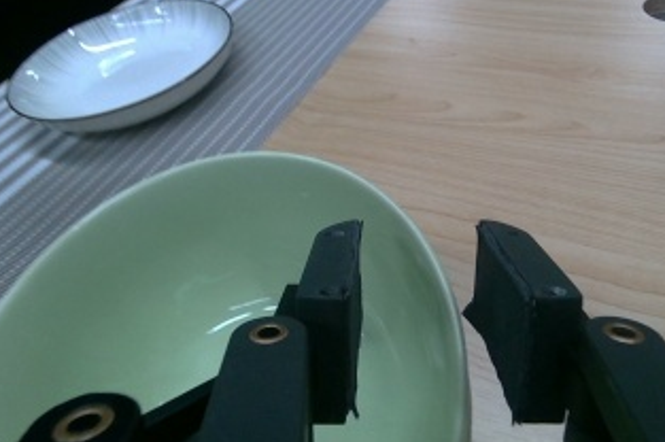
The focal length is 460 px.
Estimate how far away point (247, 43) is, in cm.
41.4
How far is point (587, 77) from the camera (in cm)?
31.9
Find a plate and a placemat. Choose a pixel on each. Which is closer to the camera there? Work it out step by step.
Plate: pixel (132, 60), depth ≈ 41.2 cm
Placemat: pixel (24, 177), depth ≈ 33.2 cm
Comparison: 33.2 < 41.2
Answer: placemat
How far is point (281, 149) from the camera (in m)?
0.315
